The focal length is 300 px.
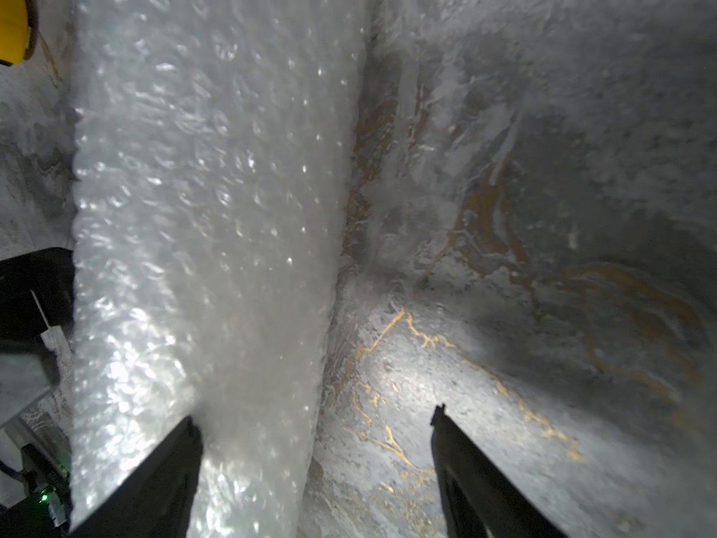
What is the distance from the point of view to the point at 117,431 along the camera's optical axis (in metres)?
0.088

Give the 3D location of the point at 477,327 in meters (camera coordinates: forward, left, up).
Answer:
(0.119, -0.044, -0.020)

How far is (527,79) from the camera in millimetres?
103

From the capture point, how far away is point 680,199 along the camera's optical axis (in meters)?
0.095

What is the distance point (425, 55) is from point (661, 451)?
0.142 meters

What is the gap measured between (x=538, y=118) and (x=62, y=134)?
32.8 centimetres

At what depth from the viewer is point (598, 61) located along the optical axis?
9.7cm

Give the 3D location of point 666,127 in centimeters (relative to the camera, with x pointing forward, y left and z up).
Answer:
(9.4, -8.4, 3.6)

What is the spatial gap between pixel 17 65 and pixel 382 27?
0.352 meters

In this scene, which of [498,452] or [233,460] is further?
[498,452]

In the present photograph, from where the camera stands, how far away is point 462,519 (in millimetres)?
85

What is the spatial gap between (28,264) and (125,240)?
0.176m

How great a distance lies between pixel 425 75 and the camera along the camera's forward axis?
0.114 m

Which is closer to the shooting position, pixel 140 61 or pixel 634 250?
pixel 140 61

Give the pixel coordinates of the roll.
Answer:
(208, 209)

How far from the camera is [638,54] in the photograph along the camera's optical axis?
3.69 inches

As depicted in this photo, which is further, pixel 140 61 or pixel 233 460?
pixel 233 460

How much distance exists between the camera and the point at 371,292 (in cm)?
13.3
